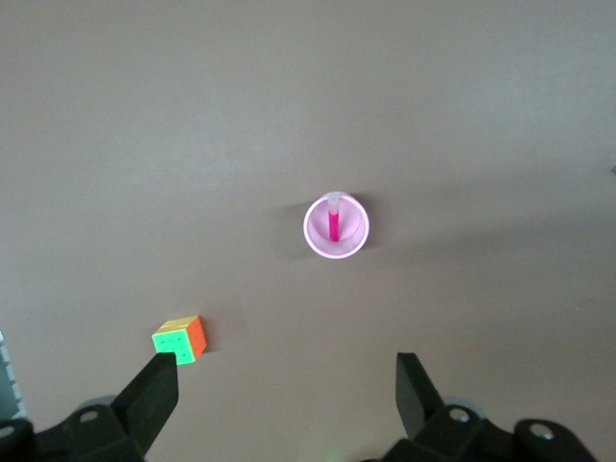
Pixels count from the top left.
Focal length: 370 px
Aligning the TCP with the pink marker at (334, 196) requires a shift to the right.
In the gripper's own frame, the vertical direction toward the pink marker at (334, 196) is up.
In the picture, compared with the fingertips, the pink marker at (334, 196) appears higher.
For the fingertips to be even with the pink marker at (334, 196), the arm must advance 0.352 meters.
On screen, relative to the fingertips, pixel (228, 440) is lower.
